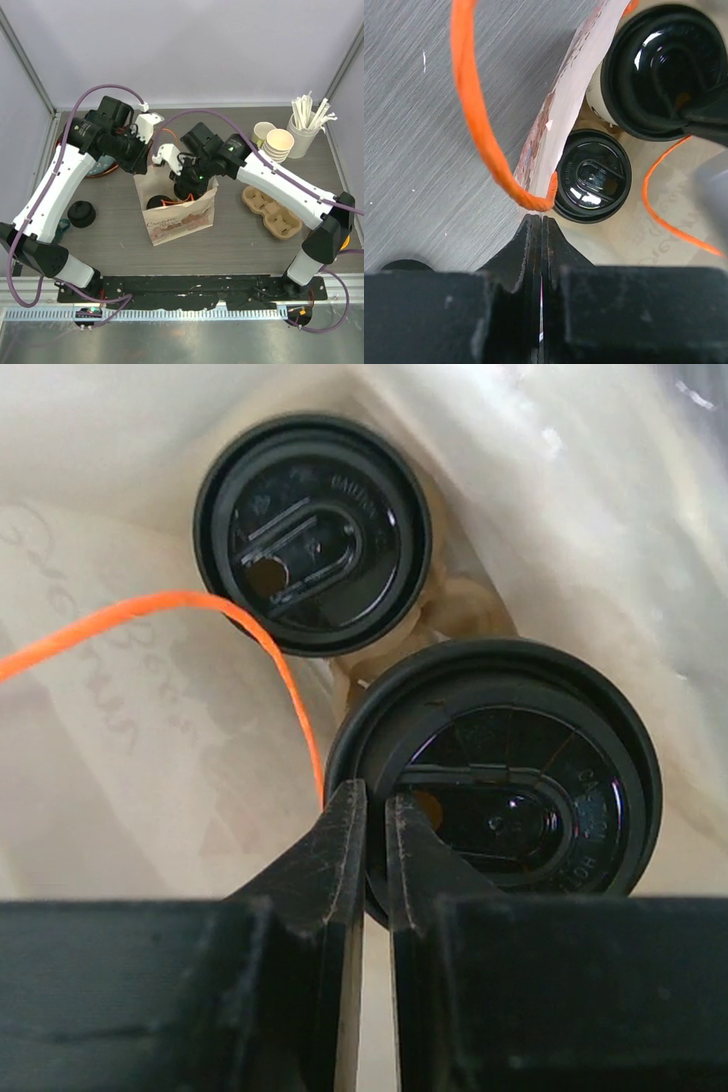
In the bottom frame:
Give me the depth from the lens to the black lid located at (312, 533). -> Its depth is about 21.4cm.
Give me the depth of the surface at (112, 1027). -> Its depth is about 3.0cm.
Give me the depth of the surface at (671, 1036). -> Its depth is about 2.9cm.
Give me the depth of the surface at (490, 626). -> Its depth is about 29.2cm.
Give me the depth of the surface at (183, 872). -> Its depth is about 17.2cm.
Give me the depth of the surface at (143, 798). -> Its depth is about 17.3cm.
